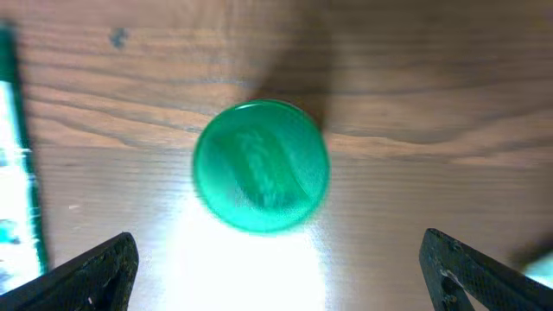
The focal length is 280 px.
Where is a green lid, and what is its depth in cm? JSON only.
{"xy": [260, 152], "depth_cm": 12.9}
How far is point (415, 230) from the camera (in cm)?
21.5
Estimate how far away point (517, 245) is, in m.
0.211
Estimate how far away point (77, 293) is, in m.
0.068
